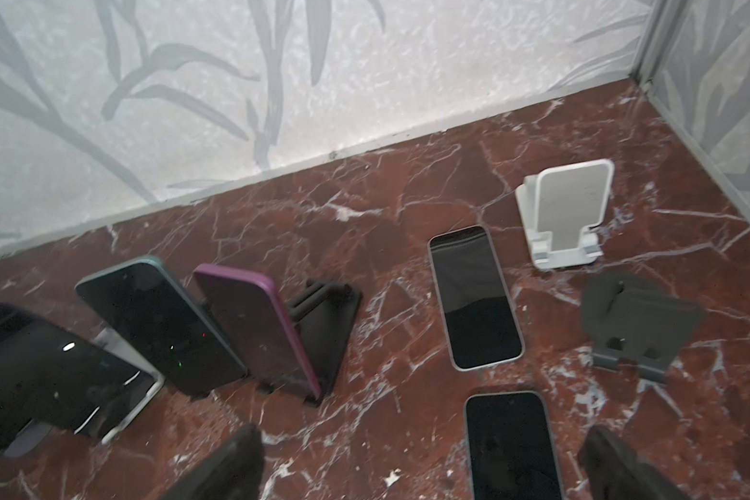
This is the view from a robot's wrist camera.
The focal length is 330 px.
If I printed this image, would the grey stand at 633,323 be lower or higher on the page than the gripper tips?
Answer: Higher.
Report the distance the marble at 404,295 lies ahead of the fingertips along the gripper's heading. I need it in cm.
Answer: ~24.9 cm.
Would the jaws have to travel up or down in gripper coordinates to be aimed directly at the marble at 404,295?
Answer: Down.
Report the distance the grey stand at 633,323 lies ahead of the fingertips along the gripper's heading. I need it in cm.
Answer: ~15.0 cm.
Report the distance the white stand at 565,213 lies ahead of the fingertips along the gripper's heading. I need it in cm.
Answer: ~23.6 cm.
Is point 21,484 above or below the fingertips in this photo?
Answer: Below.
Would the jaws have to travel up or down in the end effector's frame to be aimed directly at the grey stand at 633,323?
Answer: Down.
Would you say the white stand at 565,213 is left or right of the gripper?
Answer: Right.
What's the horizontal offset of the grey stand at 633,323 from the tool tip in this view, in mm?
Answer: Right: 178 mm.
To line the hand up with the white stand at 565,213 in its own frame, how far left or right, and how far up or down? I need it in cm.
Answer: Right: 14.7 cm, then down: 2.2 cm.
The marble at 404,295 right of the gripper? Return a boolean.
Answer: False
